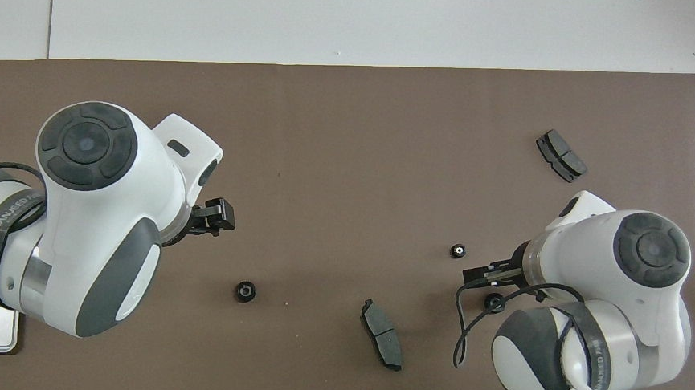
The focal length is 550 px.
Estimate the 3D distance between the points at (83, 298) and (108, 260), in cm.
3.4
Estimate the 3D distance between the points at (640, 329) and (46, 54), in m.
0.940
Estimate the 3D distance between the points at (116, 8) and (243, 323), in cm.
58.3
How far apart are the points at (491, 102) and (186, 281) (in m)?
0.590
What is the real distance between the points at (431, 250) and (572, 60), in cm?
41.7
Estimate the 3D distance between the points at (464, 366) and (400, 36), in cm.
56.4
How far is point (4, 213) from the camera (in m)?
0.416
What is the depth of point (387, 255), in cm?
88.7
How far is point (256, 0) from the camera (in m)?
0.953
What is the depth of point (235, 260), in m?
0.886
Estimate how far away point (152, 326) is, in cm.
86.6
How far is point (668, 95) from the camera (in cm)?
92.7
